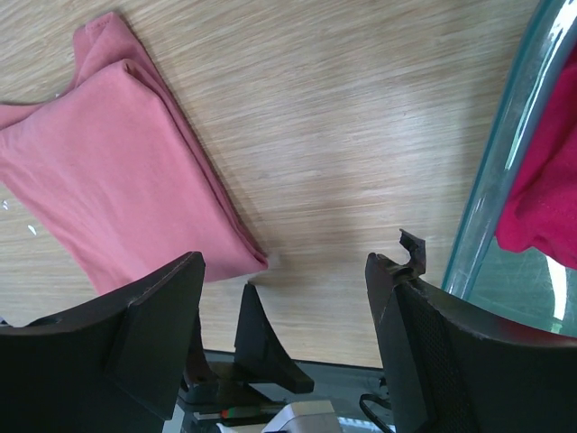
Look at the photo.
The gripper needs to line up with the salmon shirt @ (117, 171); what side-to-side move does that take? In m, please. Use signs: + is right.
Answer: -0.15
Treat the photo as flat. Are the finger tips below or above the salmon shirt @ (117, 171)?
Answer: below
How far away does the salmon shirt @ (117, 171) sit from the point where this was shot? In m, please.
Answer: 0.30
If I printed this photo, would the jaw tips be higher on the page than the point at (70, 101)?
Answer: no
